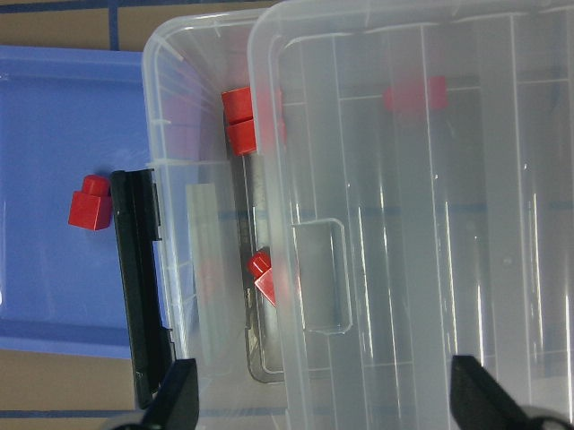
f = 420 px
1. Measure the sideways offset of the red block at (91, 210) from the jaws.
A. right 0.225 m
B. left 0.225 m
B
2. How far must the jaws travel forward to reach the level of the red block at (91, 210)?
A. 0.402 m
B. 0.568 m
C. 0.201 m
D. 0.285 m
D
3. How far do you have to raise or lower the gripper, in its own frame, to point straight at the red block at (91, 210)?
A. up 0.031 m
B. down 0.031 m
A
